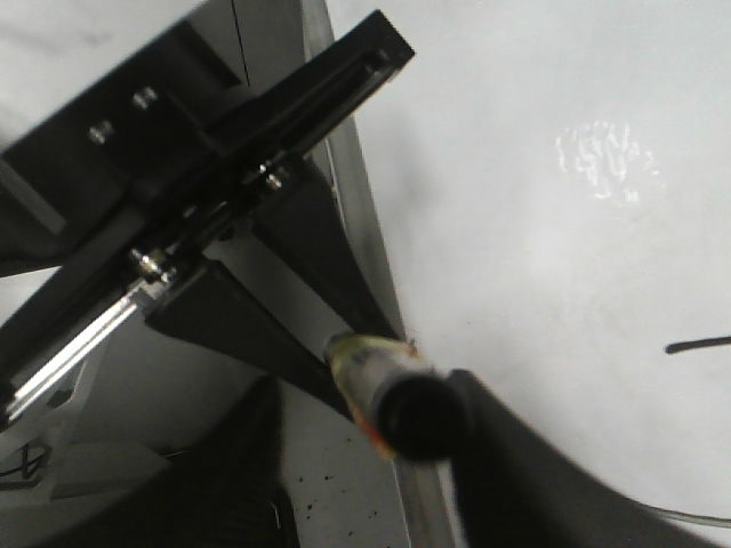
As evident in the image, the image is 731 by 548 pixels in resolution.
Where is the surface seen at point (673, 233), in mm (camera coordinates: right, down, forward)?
(110, -10, 205)

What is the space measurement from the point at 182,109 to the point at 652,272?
17.0 cm

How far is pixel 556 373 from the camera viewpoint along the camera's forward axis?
21.8 centimetres

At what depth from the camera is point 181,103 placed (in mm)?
129

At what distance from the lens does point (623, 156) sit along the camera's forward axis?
0.221 metres

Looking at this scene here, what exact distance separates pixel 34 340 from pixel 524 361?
0.563ft

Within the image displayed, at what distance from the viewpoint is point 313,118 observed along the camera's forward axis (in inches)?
5.91

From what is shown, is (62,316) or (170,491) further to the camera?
(62,316)

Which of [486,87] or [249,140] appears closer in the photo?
[249,140]

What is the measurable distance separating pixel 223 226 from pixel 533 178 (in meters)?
0.146

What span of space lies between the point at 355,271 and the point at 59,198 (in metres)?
0.072

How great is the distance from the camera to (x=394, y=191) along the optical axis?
28.6cm

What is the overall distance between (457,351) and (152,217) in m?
0.156

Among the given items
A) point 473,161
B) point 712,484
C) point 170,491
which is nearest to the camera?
point 170,491

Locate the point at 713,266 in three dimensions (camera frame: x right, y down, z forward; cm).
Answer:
(11.9, 0.2, 19.5)

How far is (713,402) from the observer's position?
18.7 cm

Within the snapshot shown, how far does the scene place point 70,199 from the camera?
0.123 metres

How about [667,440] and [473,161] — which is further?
[473,161]

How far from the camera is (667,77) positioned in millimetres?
216

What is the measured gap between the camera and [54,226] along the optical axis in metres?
0.124

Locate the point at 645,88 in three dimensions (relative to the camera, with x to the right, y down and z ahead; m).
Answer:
(0.108, -0.068, 0.220)

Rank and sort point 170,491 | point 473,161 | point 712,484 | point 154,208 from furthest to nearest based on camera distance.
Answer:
point 473,161
point 712,484
point 154,208
point 170,491
